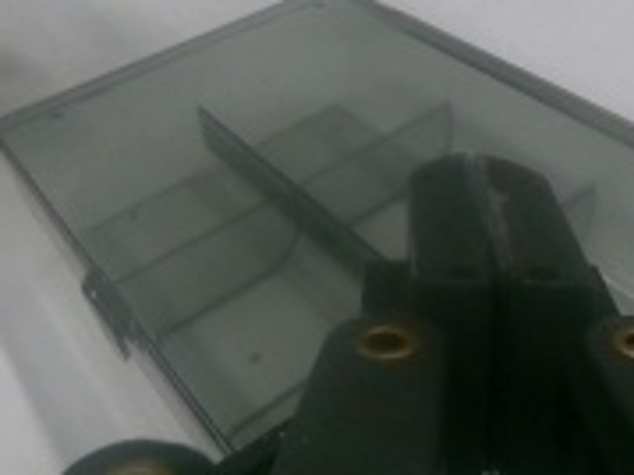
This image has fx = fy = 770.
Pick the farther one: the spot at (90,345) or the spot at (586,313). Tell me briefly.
It's the spot at (90,345).
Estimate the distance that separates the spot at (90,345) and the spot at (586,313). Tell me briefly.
The distance is about 17.6 centimetres.
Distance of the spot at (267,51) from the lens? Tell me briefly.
I'd estimate 26.0 centimetres.
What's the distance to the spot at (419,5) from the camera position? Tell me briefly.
I'd say 34.9 centimetres.
